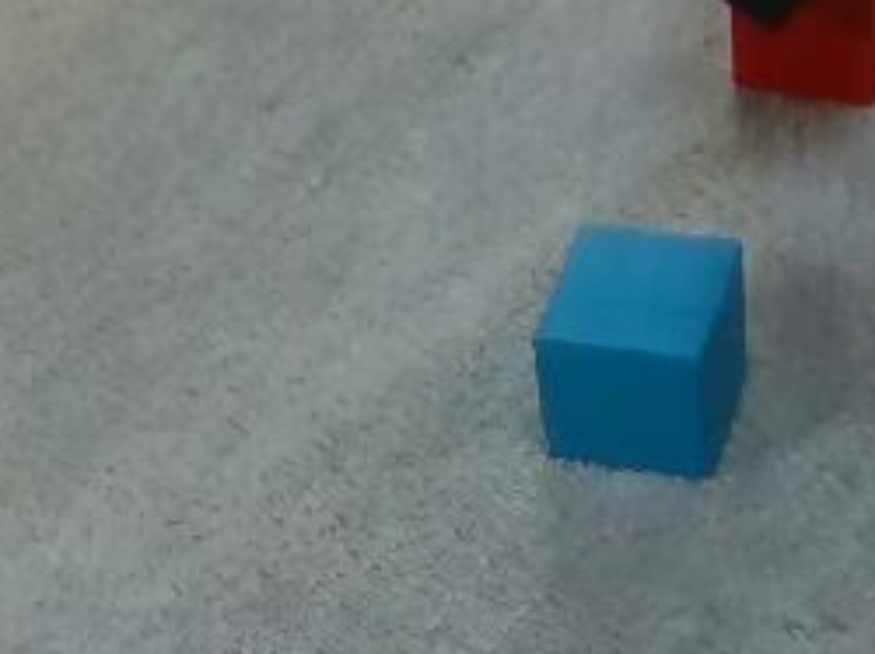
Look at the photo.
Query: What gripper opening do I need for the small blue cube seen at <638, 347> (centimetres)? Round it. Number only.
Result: 5
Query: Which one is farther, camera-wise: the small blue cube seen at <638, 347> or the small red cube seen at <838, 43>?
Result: small red cube
